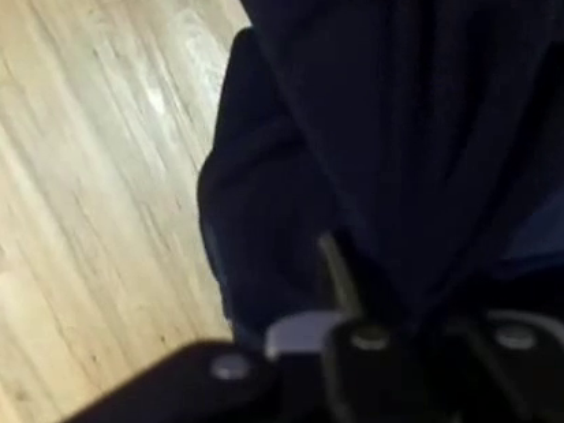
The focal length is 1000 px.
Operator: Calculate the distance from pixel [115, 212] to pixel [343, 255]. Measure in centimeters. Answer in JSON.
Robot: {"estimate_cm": 174.3}
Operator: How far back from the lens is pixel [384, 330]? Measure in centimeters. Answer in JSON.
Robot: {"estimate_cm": 13.4}
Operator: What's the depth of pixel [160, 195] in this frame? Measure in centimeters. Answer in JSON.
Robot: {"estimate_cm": 183.2}
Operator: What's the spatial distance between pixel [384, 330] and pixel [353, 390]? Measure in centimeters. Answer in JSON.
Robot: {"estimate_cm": 2.0}
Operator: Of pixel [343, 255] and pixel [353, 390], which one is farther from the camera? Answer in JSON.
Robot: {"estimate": "pixel [343, 255]"}
